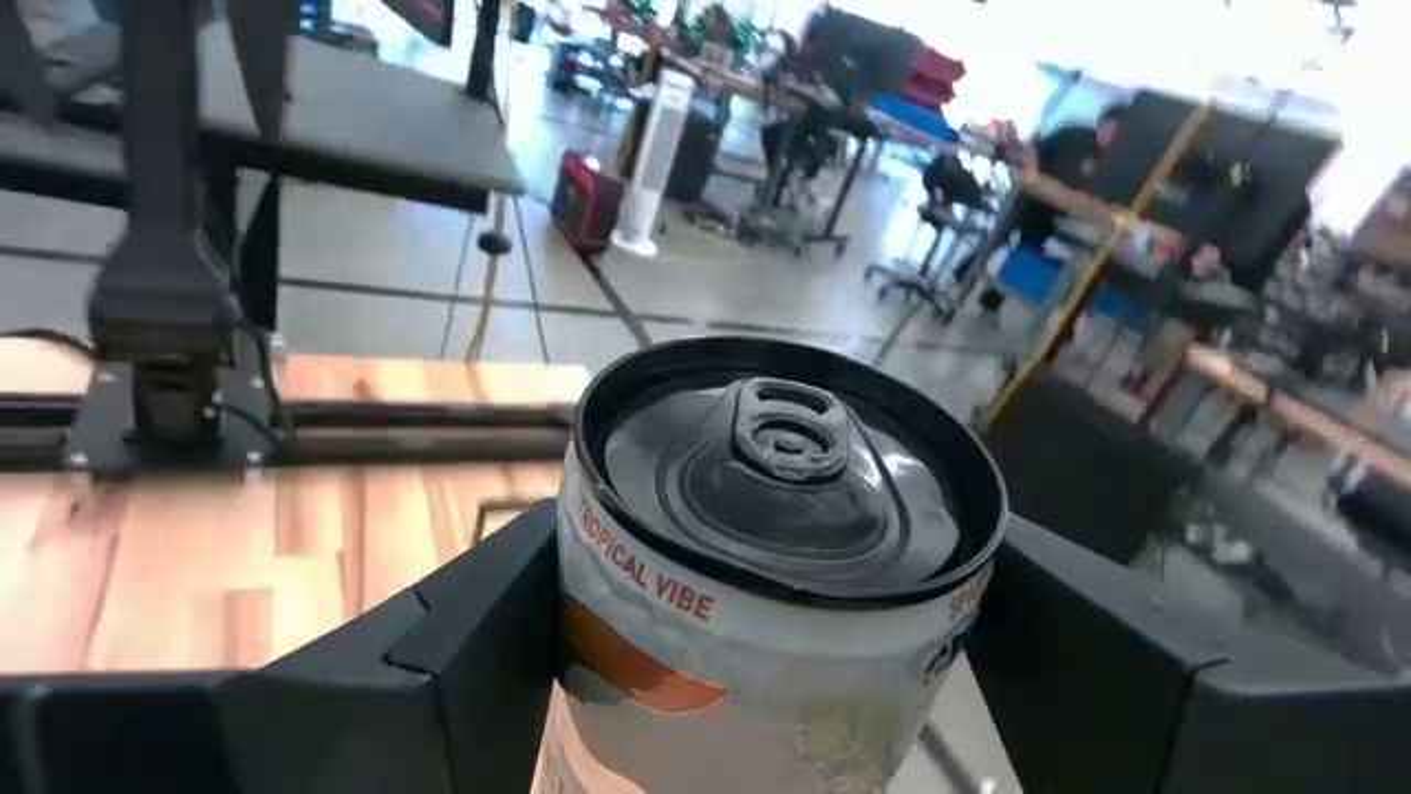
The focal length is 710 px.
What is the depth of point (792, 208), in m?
4.98
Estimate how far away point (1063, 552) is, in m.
0.08
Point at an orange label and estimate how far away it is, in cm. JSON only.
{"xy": [638, 664], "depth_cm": 7.8}
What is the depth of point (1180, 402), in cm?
242.5
